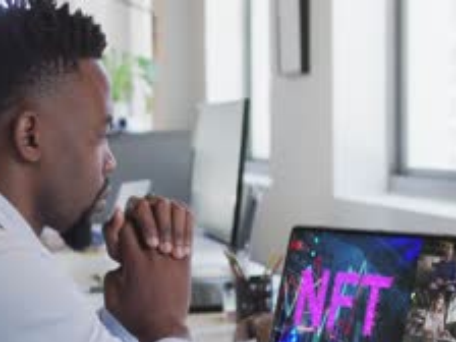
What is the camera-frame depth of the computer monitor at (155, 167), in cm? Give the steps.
Opposite edges: (96, 221), (190, 131)
Real size parallel to the image plane ≈ 41.6 cm
Apparent size = √((190 - 96)² + (221 - 131)²) = 130 px
Focal length ≈ 1130 px
Distance = focal length · real size / apparent size = 1130 · 41.6 / 130 = 361.6 cm
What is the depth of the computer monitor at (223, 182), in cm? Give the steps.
Opposite edges: (234, 100), (229, 247)
Real size parallel to the image plane ≈ 37.1 cm
Apparent size = √((234 - 229)² + (247 - 100)²) = 147 px
Distance = focal length · real size / apparent size = 1130 · 37.1 / 147 = 285.2 cm
